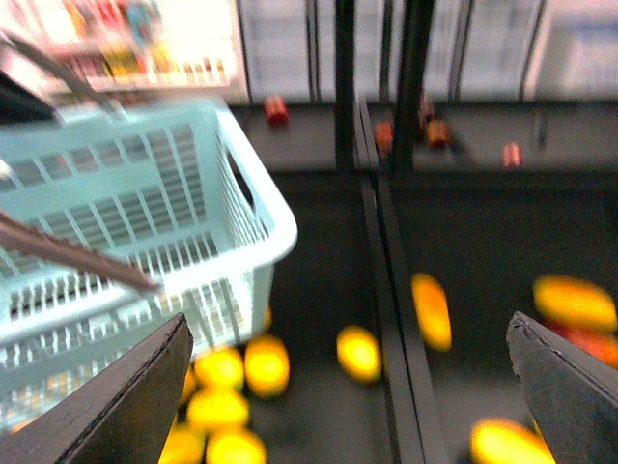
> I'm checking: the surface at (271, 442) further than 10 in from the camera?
Yep.
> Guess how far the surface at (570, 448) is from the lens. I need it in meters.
Depth: 0.080 m.
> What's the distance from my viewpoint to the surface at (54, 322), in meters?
Depth: 0.250 m.
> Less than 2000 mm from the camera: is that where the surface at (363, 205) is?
Yep.
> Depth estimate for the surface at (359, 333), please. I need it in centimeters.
Close to 63.2 cm.
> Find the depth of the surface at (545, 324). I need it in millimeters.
About 635 mm.
